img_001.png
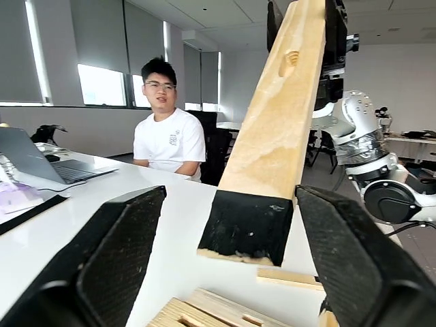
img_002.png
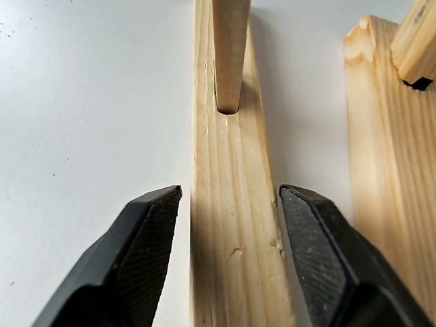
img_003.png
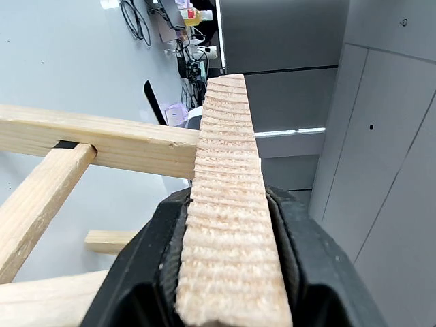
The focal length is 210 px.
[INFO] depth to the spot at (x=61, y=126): 5.2 inches.
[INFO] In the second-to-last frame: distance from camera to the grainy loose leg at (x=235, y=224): 3.5 inches.
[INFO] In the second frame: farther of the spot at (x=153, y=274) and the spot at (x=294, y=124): The spot at (x=294, y=124).
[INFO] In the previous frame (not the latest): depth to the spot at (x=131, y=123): 4.8 inches.
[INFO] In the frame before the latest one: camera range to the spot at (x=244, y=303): 3.1 inches.
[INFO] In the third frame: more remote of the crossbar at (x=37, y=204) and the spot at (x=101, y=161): The spot at (x=101, y=161).
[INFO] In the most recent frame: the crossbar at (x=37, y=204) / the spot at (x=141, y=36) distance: 24.4 inches.
